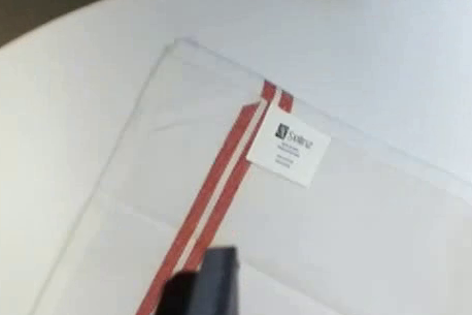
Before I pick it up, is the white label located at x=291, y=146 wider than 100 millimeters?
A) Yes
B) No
B)
